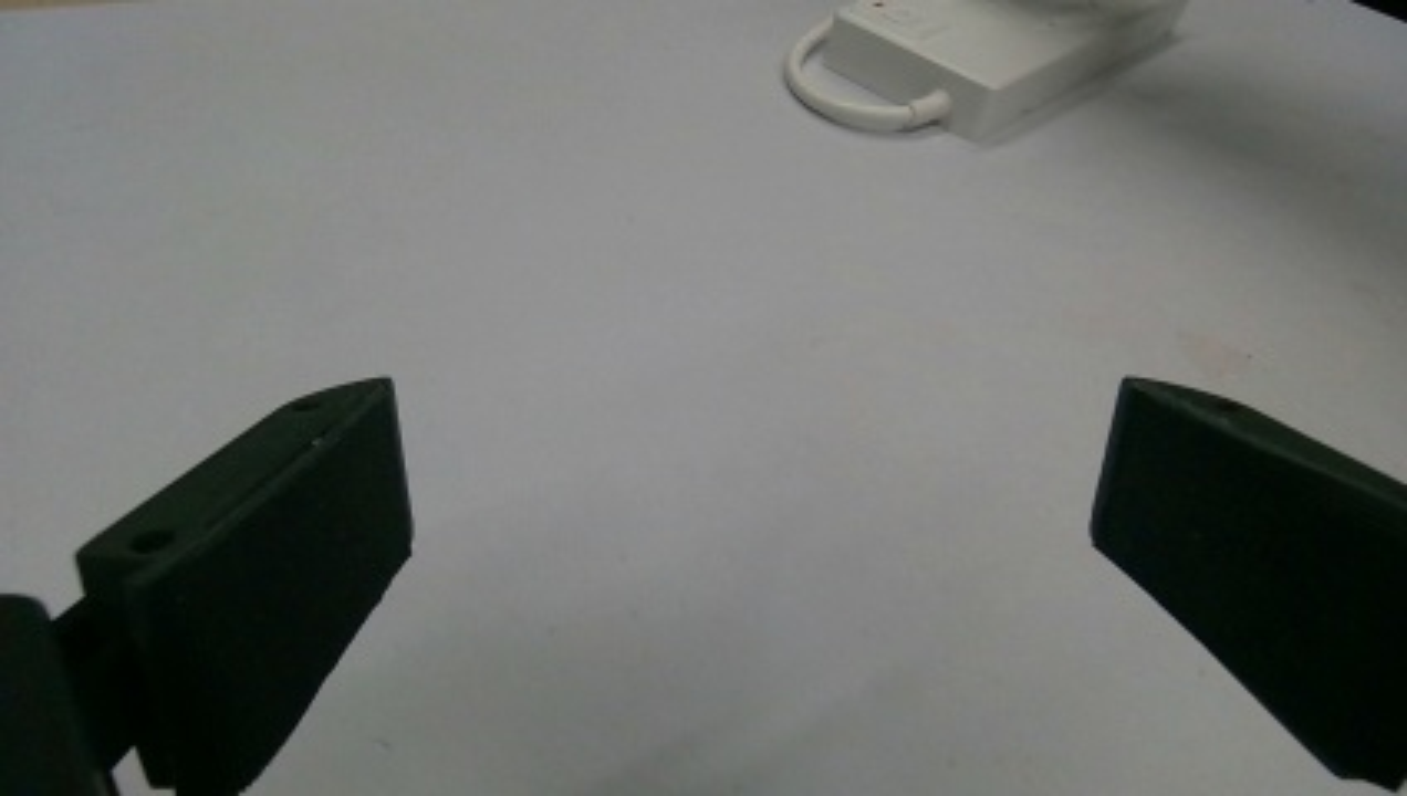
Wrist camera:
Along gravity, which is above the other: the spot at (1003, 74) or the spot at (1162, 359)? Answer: spot at (1003, 74)
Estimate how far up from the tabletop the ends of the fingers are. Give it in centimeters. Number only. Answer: 6.2
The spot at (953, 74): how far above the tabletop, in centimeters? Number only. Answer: 2.2
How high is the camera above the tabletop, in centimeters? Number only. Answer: 14.7
